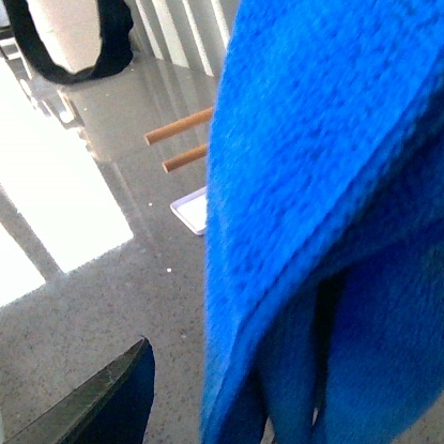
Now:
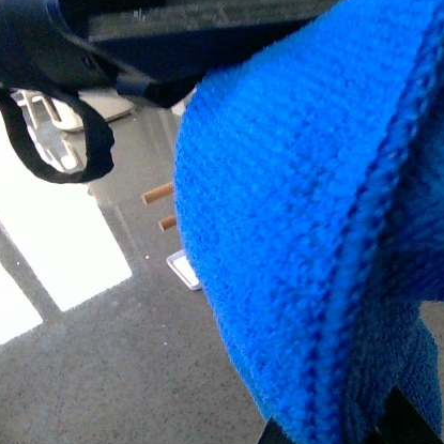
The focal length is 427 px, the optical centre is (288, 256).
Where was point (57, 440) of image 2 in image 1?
[65, 378]
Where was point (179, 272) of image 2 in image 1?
[183, 218]
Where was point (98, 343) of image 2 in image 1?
[103, 287]
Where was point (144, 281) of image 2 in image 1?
[148, 228]
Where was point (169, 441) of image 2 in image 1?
[178, 378]
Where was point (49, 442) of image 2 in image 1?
[57, 380]
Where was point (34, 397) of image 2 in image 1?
[40, 338]
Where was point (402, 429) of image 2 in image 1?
on the gripper
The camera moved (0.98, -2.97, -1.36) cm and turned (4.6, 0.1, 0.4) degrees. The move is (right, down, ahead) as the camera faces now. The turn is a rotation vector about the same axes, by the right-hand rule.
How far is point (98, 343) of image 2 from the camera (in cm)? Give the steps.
Match in image 1: (103, 287)
Lens distortion: small
Corrected for the turn = (103, 287) rotated by (-4.6, -0.1, -0.4) degrees = (101, 323)
Shift in y = 323 - 343 = -20 px
Pixels from centre = 323 - 256 = 67 px
Depth = (focal length × move down - pixels from centre × move ahead) / shift = (427 × (-2.97) - 67 × (-1.36)) / (-20) = (-1268.19 - (-91.12)) / (-20) = -1177.07 / (-20) = 58.9 cm
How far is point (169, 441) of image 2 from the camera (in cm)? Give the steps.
Match in image 1: (178, 378)
Lens distortion: small
Corrected for the turn = (178, 378) rotated by (-4.6, -0.1, -0.4) degrees = (175, 417)
Shift in y = 417 - 441 = -24 px
Pixels from centre = 417 - 256 = 161 px
Depth = (focal length × move down - pixels from centre × move ahead) / shift = (427 × (-2.97) - 161 × (-1.36)) / (-24) = (-1268.19 - (-218.96)) / (-24) = -1049.23 / (-24) = 43.7 cm
